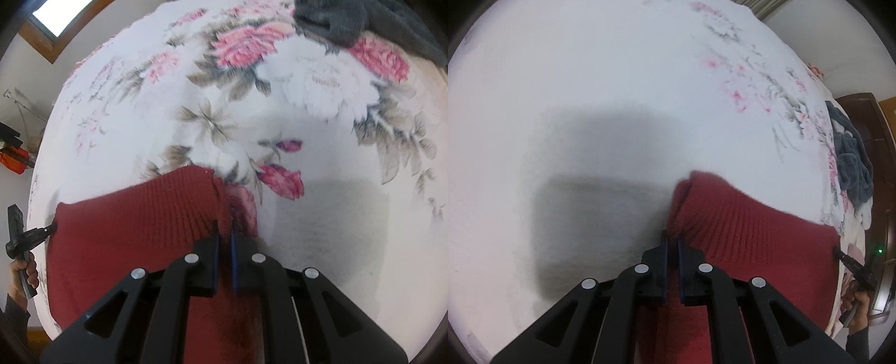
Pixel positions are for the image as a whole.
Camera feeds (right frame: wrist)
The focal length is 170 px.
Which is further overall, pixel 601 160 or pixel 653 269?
pixel 601 160

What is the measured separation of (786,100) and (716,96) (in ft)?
0.884

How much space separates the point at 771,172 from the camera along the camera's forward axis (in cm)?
21.3

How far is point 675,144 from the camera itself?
146mm

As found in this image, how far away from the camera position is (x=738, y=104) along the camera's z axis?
0.698 feet

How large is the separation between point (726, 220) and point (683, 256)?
80mm

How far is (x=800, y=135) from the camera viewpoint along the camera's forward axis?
0.971 feet

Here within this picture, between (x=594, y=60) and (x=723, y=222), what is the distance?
7.94 inches

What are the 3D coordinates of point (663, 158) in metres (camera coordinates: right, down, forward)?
(-0.007, -0.026, 0.137)

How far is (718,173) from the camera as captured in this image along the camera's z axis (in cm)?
16.6

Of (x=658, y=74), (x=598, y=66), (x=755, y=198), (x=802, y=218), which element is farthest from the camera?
(x=802, y=218)

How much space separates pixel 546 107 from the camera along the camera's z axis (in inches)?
3.68

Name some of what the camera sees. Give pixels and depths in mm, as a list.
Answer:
- bed (588, 84): 113 mm
- red knit garment (750, 224): 164 mm

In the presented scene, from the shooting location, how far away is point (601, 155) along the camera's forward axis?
112 mm

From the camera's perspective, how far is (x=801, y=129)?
308 millimetres

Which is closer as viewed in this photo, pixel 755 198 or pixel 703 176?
pixel 703 176

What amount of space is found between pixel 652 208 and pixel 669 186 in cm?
2.3

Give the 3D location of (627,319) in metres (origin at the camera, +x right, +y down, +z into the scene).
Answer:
(-0.015, 0.042, 0.044)
